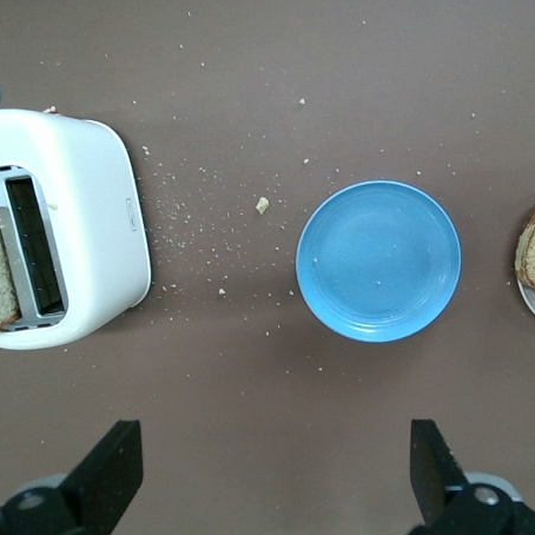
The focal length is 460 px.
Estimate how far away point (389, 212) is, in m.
0.55
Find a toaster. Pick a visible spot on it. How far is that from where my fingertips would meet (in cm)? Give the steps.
Where the fingertips would meet: at (278, 430), depth ≈ 16.4 cm
Toaster: at (55, 172), depth ≈ 40.1 cm
Forward = object depth - fingertip depth = 40.1 - 16.4 = 23.7 cm
Right of the fingertips ≈ -21.1 cm
Down from the fingertips ≈ -13.7 cm
Straight-line distance = sqrt(forward^2 + right^2 + down^2) = sqrt(23.7^2 + (-21.1)^2 + (-13.7)^2) = 34.6 cm
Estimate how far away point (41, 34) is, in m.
0.53
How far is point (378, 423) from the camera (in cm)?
61.0
